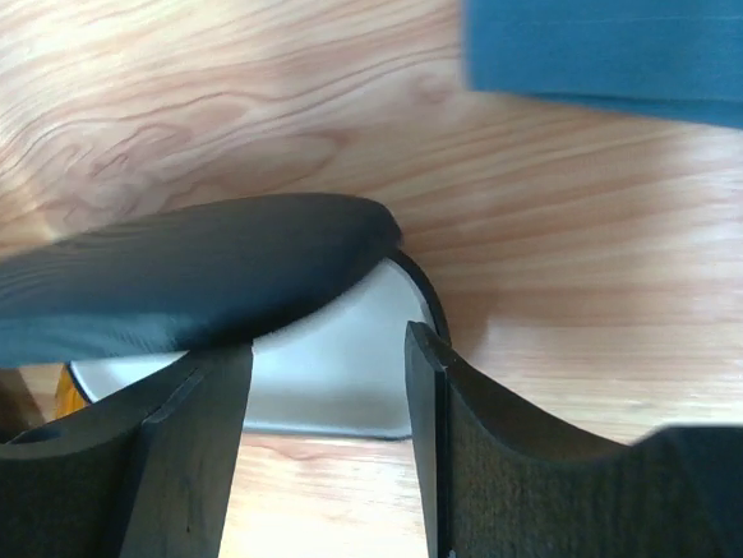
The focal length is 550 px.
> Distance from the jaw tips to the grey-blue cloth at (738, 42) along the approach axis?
Approximately 12 millimetres.
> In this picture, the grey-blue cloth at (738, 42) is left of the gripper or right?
Right.
